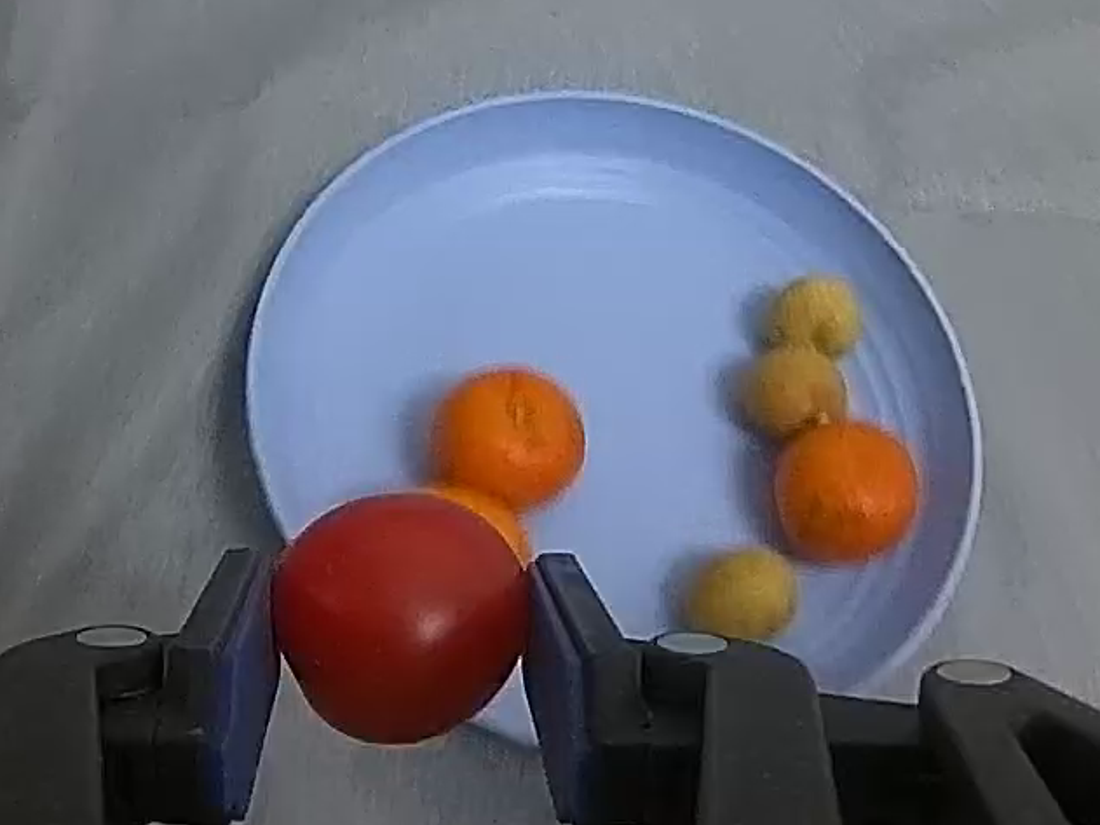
Before the grasp: does the red tomato near (401, 611) fit within a 6 cm grip aperture? Write 1 for yes and 0 for no.

1

please estimate depth for the red tomato near (401, 611)

13.4 cm.

